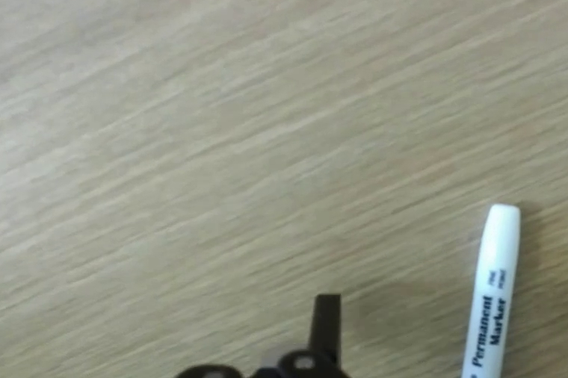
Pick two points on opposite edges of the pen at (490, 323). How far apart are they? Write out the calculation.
Actual size ≈ 1.2 cm
Opposite edges: (469, 321), (508, 326)
Size in pixels = √((508 − 469)² + (326 − 321)²) = 39 px
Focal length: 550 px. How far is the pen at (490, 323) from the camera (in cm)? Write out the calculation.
Depth = focal length × actual size / size in pixels = 550 × 1.2 / 39 = 16.9 cm
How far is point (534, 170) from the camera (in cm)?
16.7
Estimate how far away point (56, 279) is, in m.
0.174
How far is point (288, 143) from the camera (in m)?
0.164
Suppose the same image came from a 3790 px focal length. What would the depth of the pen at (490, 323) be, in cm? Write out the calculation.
Depth = focal length × actual size / size in pixels = 3790 × 1.2 / 39 = 116.6 cm
